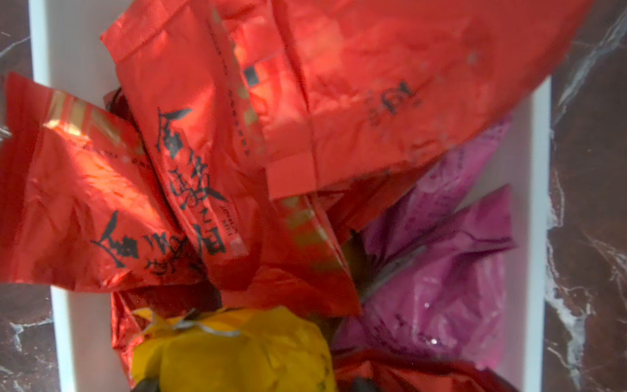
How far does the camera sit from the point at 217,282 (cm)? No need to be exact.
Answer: 11 centimetres.
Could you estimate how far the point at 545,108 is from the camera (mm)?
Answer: 117 millimetres.
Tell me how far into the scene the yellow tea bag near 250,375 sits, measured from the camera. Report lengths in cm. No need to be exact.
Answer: 8 centimetres.
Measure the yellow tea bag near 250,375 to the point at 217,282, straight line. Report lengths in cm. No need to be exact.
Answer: 4 centimetres.
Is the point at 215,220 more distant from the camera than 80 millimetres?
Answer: Yes.
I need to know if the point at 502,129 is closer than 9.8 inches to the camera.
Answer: Yes.
